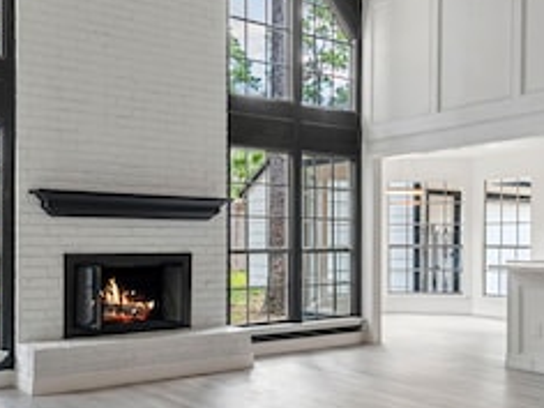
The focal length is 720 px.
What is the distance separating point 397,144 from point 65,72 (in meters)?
3.75

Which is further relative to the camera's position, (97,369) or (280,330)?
(280,330)

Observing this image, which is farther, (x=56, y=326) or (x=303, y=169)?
(x=303, y=169)

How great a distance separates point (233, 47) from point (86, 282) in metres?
3.08

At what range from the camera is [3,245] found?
20.3 feet

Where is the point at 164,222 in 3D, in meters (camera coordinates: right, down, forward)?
(-1.01, 0.19, 6.94)

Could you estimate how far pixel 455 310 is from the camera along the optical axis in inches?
468

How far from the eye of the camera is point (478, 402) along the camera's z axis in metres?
5.36

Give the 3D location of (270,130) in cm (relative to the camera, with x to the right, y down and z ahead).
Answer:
(0, -78, 803)

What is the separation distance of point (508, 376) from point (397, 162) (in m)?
6.27

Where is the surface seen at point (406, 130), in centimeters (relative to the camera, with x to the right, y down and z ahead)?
(152, -81, 820)

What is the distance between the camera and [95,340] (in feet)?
20.7

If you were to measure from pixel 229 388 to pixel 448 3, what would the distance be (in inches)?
184

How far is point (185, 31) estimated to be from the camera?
7.23 m

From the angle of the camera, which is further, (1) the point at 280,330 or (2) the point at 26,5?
(1) the point at 280,330

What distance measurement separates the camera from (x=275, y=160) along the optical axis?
814 cm

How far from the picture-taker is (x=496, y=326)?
10522 mm

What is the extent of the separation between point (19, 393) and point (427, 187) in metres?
8.21

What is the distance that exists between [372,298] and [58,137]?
13.6 feet

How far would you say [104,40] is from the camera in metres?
6.74

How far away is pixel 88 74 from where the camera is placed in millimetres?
6627
